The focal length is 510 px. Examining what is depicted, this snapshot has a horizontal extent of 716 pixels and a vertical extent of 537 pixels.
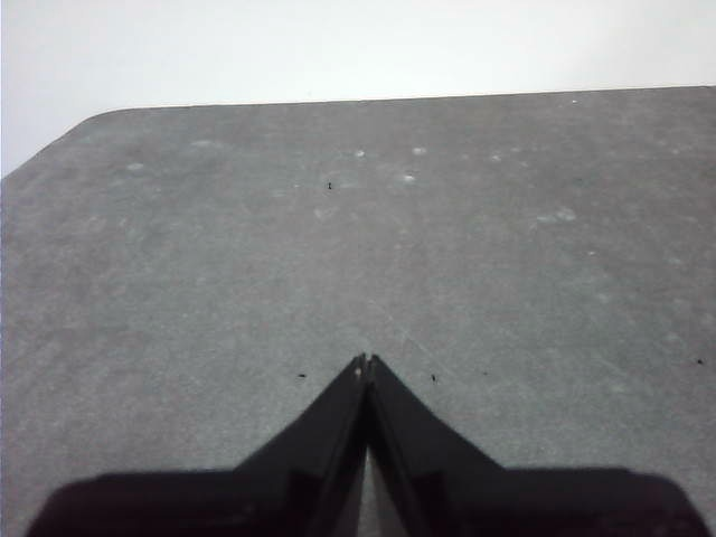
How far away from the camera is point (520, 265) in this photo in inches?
14.42

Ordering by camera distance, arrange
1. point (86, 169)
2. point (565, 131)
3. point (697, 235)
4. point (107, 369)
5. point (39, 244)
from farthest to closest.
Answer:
point (565, 131), point (86, 169), point (39, 244), point (697, 235), point (107, 369)

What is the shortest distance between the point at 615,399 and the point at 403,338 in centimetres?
11.8

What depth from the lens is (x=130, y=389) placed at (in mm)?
282

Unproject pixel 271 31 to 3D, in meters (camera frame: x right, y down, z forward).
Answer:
(-0.125, -0.313, 0.671)

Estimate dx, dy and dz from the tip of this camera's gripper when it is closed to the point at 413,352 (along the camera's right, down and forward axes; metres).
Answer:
(0.027, 0.022, 0.163)

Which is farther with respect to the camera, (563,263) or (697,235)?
(697,235)

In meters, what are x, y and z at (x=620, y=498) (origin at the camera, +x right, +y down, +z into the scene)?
(0.027, 0.024, 0.054)

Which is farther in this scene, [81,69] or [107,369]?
[81,69]

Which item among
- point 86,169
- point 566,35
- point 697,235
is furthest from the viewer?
point 566,35

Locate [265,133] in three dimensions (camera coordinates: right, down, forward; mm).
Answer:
(-123, -167, 622)

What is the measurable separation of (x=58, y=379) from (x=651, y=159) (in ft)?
1.774

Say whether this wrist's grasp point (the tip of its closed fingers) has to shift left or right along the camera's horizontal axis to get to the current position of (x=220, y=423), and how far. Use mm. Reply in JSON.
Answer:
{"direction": "left", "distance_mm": 74}

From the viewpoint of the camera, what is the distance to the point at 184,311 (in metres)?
0.336

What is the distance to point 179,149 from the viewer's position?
588mm

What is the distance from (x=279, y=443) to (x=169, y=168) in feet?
1.676

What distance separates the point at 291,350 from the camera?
30.2cm

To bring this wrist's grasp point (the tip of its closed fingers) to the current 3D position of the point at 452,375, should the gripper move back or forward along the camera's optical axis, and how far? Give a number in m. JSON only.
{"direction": "forward", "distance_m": 0.148}

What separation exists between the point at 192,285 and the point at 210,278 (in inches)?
0.54

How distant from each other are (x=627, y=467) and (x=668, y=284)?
15.9 cm

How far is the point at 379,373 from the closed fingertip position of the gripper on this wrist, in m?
0.013

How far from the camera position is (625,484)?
55 millimetres

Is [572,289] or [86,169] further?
[86,169]

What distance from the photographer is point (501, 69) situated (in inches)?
27.63

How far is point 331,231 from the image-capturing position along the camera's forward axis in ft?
1.370

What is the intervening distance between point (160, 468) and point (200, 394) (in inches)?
1.78

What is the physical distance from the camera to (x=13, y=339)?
1.049ft
